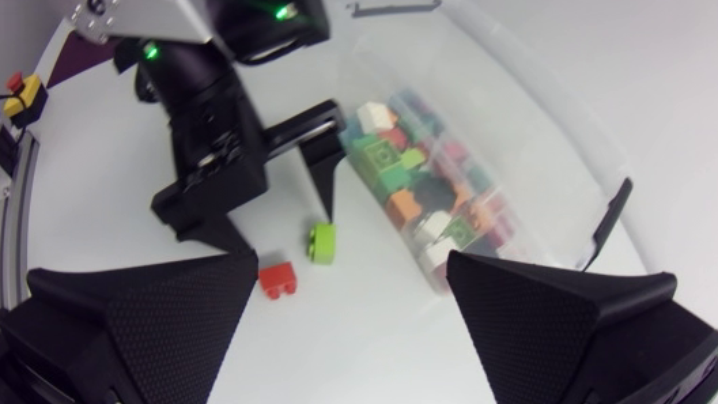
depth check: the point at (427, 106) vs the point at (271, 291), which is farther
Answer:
The point at (271, 291)
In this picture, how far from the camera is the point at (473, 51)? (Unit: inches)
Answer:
12.1 inches
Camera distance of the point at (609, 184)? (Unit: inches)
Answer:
8.6 inches
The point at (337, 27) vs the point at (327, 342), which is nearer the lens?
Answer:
The point at (337, 27)
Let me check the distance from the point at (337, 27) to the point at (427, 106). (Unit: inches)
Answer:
4.4 inches
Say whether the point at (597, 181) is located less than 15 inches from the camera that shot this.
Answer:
Yep
